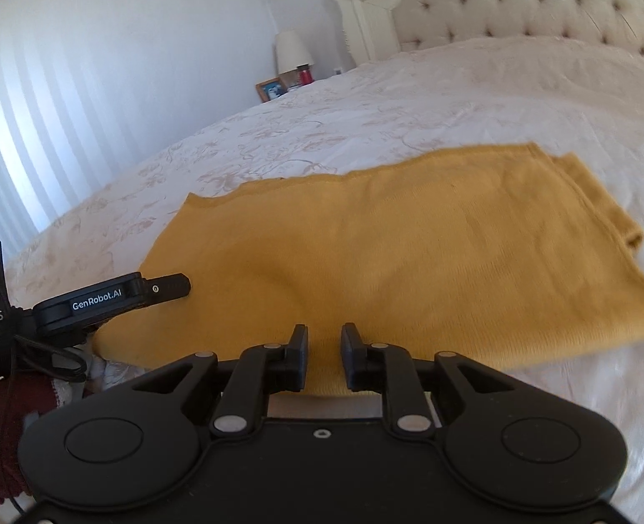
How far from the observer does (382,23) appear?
1.017m

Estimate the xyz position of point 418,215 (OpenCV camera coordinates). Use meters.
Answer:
(0.065, -0.032, 0.204)

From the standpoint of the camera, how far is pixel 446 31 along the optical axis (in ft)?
2.839

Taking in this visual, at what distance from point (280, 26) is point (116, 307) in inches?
72.74

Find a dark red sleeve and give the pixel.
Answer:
(12, 426)

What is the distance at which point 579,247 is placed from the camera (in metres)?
0.139

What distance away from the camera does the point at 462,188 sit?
0.214 meters

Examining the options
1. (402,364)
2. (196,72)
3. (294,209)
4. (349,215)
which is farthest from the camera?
(196,72)

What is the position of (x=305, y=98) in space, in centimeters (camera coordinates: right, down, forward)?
(-4.8, -45.9, 78.9)

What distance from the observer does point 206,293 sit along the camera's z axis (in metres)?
0.201

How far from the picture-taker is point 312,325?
148 millimetres

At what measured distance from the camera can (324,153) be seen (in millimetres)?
367

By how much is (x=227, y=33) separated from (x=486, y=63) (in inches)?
51.59

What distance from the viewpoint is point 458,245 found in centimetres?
17.3

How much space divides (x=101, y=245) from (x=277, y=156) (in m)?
0.297

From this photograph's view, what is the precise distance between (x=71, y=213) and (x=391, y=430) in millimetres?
775

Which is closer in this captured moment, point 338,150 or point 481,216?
point 481,216

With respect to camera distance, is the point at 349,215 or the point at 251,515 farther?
the point at 349,215
